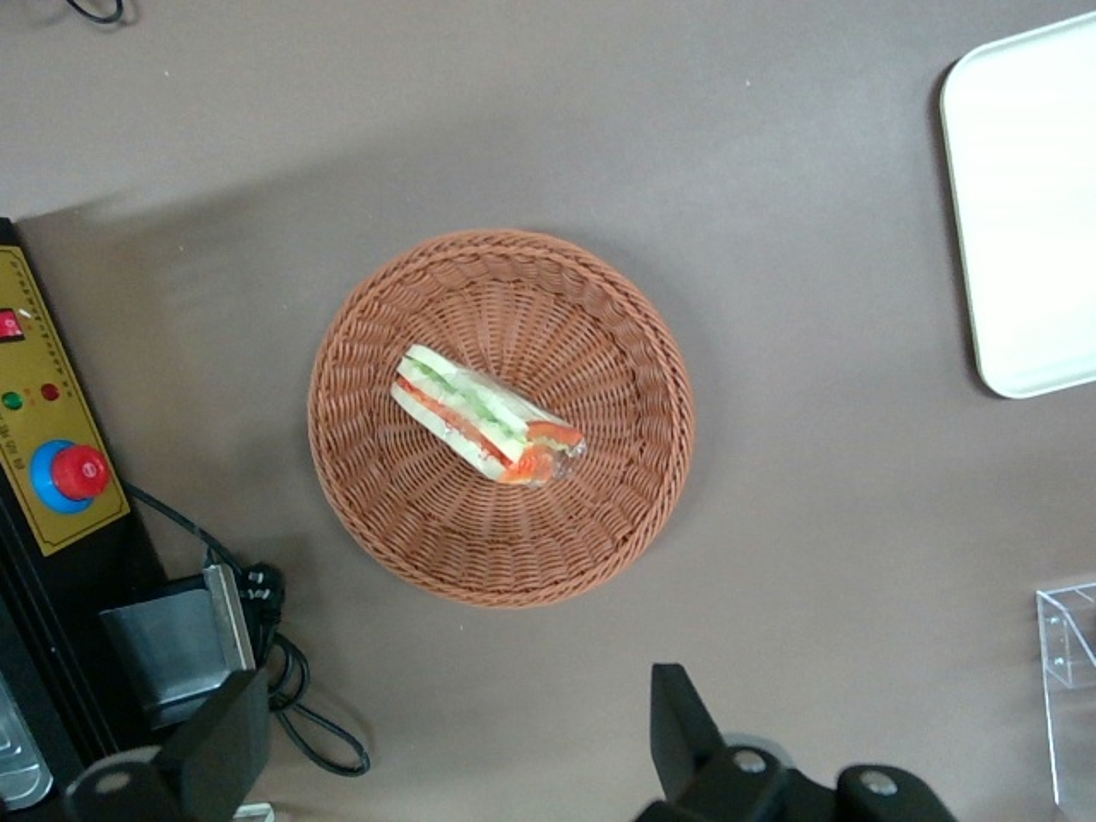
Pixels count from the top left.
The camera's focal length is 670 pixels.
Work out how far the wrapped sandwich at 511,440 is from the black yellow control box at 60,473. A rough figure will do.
32 centimeters

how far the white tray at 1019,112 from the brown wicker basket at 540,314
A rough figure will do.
About 39 centimeters apart.

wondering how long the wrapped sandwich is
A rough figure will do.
16 centimeters.

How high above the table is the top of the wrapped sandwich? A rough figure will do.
It reaches 7 centimeters.

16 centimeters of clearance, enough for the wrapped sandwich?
Yep

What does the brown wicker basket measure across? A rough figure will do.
It measures about 29 centimeters.

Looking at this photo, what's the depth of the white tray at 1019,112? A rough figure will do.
Around 49 centimeters.

